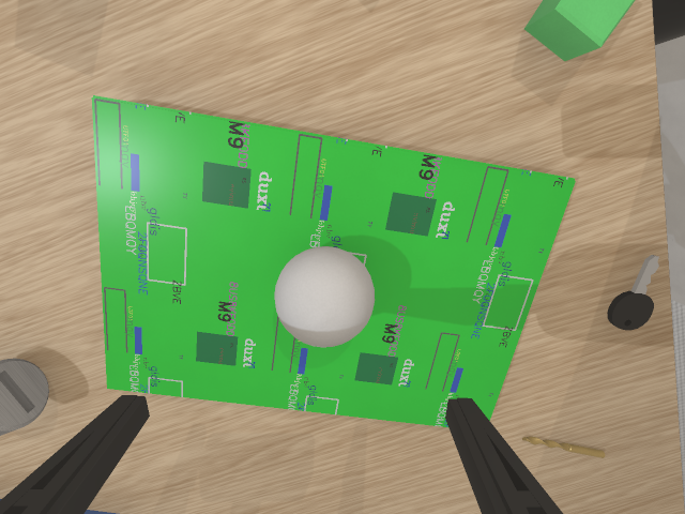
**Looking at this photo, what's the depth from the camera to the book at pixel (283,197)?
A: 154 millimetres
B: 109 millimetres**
A

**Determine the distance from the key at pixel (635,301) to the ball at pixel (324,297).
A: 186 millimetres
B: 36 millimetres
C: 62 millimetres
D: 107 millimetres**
A

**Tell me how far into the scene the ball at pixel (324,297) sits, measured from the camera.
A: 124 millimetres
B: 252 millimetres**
A

